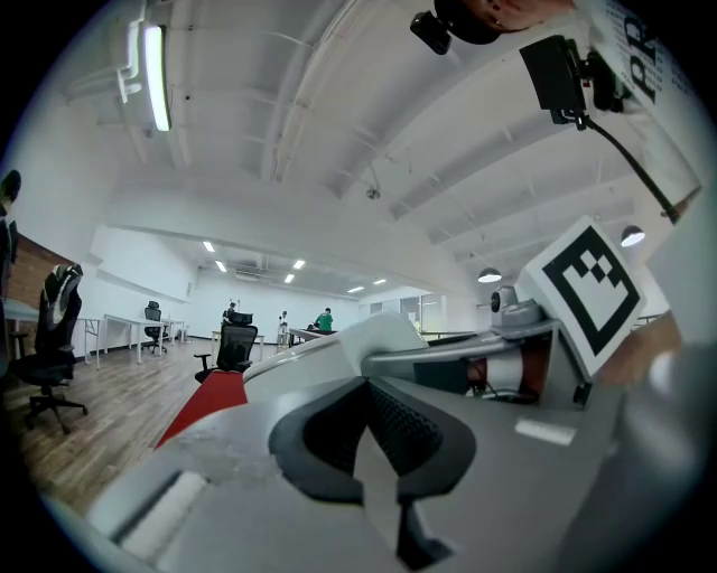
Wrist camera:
Say the depth of pixel column 489, row 251. [meters] Tell me briefly.

Estimated at 3.7 m.

Tell which is farther away: pixel column 327, row 260 or pixel column 445, row 221. Tell me briefly.

That's pixel column 445, row 221.

For this image, determine the depth of pixel column 474, row 200. [meters] Tell me briefly.

2.6 m or so.

please estimate depth for pixel column 392, row 169
[meters] Tell me briefly.

About 2.2 m.

Distance from camera to pixel column 403, row 255: does it exceed 5 m?

no

Please determine how far apart pixel column 392, row 169 and pixel column 327, row 260 are. [meters] Tell me briefly.

Approximately 1.7 m.

Pixel column 276, row 182 — depth? [meters] Tell me briefly.

Estimated at 2.2 m.

Pixel column 445, row 221 is how far from pixel column 403, row 255? [meters] Tell me briefly.

About 1.3 m.

